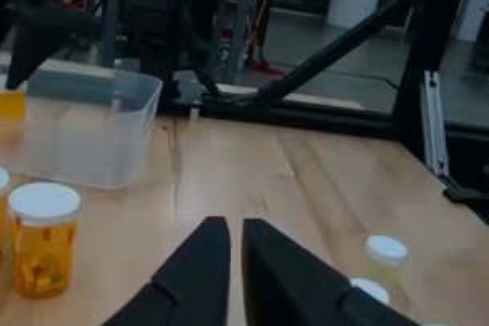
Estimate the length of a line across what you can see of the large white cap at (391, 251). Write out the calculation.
Physical span ≈ 2.7 cm
Edges: (366, 243), (406, 256)
Span in the image = √((406 − 366)² + (256 − 243)²) = 42 px
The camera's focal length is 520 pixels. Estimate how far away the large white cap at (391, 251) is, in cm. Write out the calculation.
Depth = focal length × physical span / span in the image = 520 × 2.7 / 42 = 33.4 cm
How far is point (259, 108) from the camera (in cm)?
76.5
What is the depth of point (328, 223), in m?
0.518
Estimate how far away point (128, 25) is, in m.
0.683
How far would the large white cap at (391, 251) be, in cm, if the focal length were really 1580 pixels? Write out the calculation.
Depth = focal length × physical span / span in the image = 1580 × 2.7 / 42 = 101.6 cm
